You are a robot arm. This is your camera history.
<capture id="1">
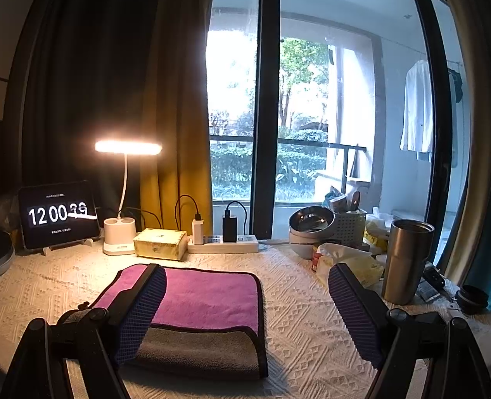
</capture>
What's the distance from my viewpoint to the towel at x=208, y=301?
Approx. 39.4 centimeters
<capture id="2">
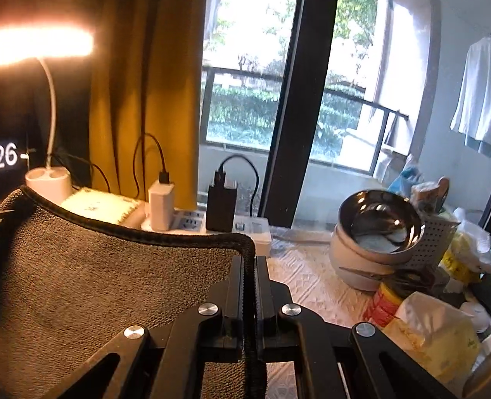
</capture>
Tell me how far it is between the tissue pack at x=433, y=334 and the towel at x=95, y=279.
Approx. 28.4 centimeters
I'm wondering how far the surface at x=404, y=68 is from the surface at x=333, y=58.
Approx. 69.2 centimeters
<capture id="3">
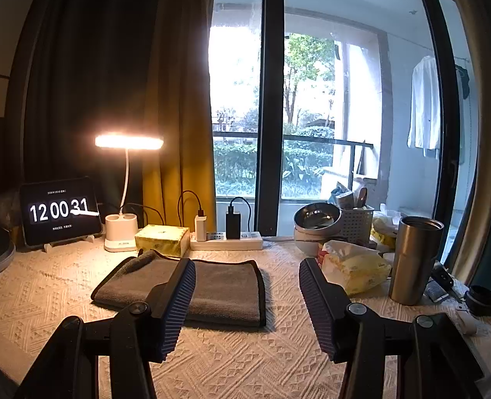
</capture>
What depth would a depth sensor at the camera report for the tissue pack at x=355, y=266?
Approx. 40.0 centimeters
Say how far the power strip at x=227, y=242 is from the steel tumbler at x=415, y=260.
Approx. 44.1 centimeters
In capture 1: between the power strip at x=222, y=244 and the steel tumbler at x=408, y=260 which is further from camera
The power strip
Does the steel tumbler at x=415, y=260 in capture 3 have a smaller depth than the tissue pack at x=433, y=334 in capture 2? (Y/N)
N
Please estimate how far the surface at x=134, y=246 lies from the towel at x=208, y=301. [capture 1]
Approx. 27.1 centimeters
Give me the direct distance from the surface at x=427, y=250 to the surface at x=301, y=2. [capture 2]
Approx. 50.0 centimeters
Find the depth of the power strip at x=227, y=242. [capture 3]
Approx. 60.9 centimeters
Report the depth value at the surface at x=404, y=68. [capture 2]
Approx. 155.1 centimeters
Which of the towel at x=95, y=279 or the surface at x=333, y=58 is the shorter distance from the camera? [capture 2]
The towel at x=95, y=279
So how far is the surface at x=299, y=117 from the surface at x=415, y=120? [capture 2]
Approx. 185.4 centimeters
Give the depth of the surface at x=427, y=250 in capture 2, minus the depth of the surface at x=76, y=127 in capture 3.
-30.5 centimeters
